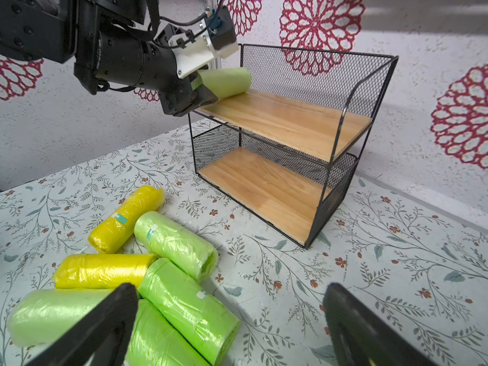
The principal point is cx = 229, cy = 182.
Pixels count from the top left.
### Give me the signed offset of the teal sticker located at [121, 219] from the camera along each of the axes x right, y down, z forward, in cm.
(-18.6, 6.4, 35.1)

